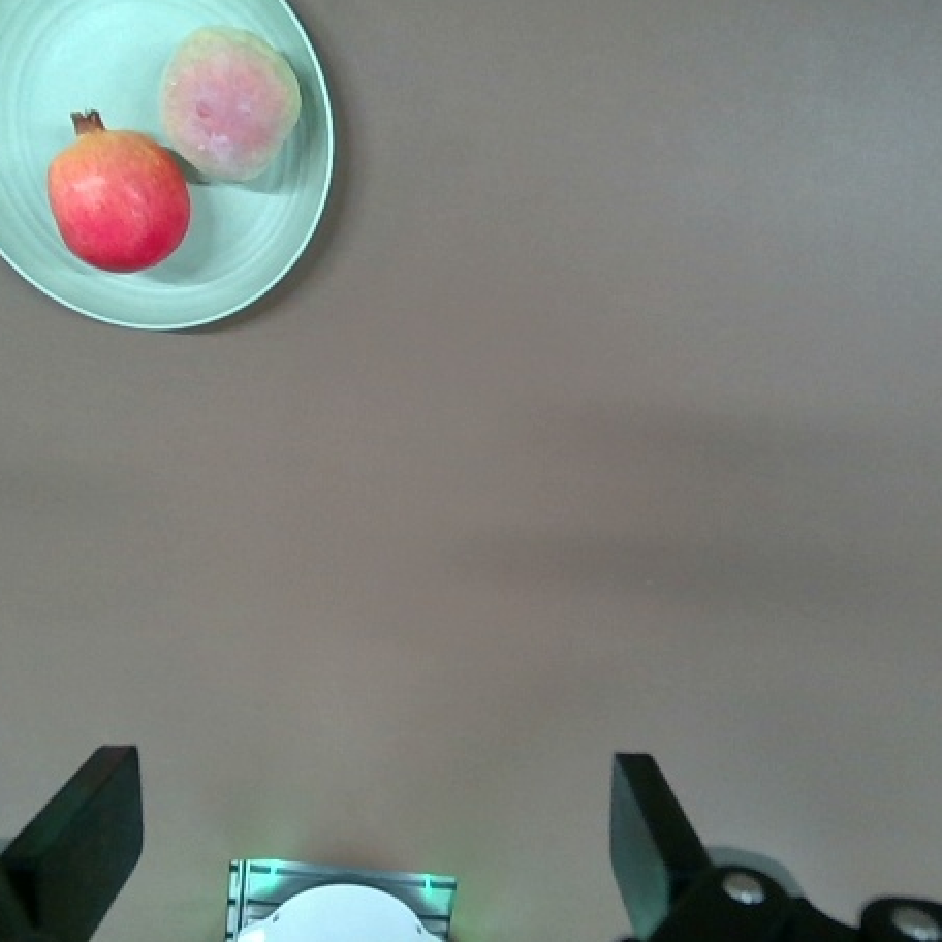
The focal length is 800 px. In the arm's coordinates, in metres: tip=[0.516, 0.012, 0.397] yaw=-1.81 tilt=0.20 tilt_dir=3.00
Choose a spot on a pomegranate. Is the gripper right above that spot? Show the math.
Pomegranate: pixel (116, 189)
Where the gripper would land: (402, 383)
Offset right in the image ≈ -0.134 m
Offset up in the image ≈ 0.122 m
Image right, in the arm's axes = (cos(yaw), sin(yaw)) = (cos(-1.81), sin(-1.81)) = (-0.237, -0.972)
Image up, in the arm's axes = (-sin(yaw), cos(yaw)) = (0.972, -0.237)
Move = offset right * image right + offset up * image up = -0.134 * (-0.237, -0.972) + 0.122 * (0.972, -0.237) = (0.150, 0.101) m
Goal = tip + move = (0.516, 0.012) + (0.150, 0.101) = (0.666, 0.113) m
Length of the move = sqrt(0.150^2 + 0.101^2) = 0.181 m
Lined up (within 0.02 m)? 0.181 >= 0.02, so no
